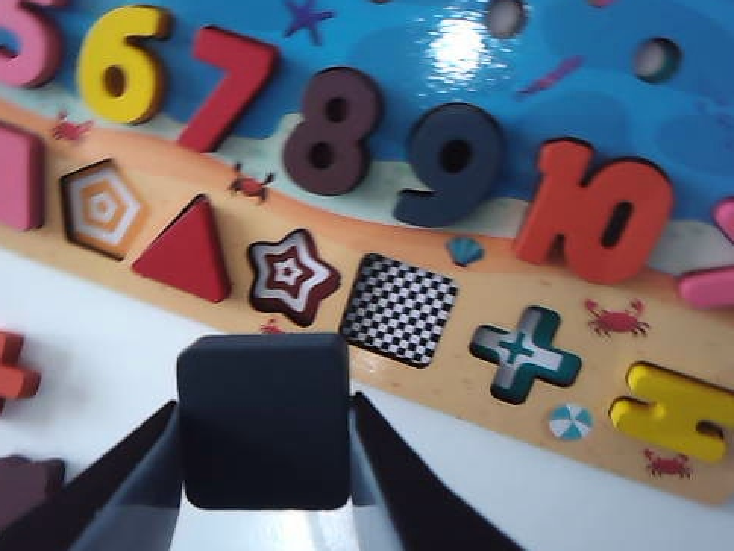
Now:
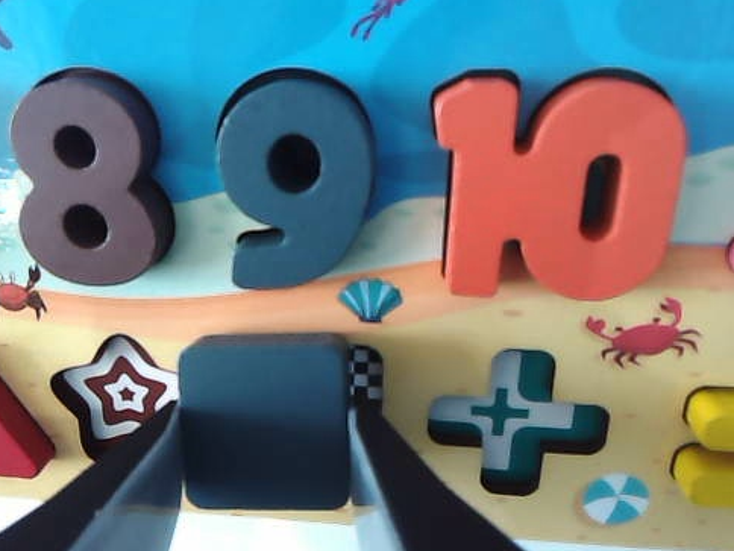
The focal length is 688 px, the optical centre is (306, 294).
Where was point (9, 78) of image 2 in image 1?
[308, 60]
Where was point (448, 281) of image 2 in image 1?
[516, 250]
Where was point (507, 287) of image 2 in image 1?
[548, 263]
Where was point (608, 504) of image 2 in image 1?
[565, 425]
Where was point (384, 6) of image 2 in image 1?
[534, 88]
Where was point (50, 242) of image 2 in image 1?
[299, 158]
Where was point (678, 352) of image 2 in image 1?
[634, 335]
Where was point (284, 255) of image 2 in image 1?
[427, 208]
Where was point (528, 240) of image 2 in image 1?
[570, 238]
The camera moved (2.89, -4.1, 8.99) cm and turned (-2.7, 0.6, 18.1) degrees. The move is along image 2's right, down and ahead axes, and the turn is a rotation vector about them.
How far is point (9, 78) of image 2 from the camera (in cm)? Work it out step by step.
Match in image 1: (308, 60)
Lens distortion: small
Without the rotation = (308, 60) rotated by (2.7, -0.6, -18.1) degrees = (222, 36)
Parallax in x = 222 - 9 = 213 px
Pixels from centre = 222 - 306 = -84 px
Depth = (focal length * move right - pixels from centre * move ahead) / parallax = (688 * 2.89 - (-84) * 8.99) / 213 = (1988.32 - (-755.16)) / 213 = 2743.48 / 213 = 12.9 cm
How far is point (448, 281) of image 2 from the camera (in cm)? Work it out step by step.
Match in image 1: (516, 250)
Lens distortion: small
Without the rotation = (516, 250) rotated by (2.7, -0.6, -18.1) degrees = (480, 156)
Parallax in y = 156 - 281 = -125 px
Pixels from centre = 156 - 294 = -138 px
Depth = (focal length * move down - pixels from centre * move ahead) / parallax = (688 * (-4.1) - (-138) * 8.99) / (-125) = (-2820.8 - (-1240.62)) / (-125) = -1580.18 / (-125) = 12.6 cm
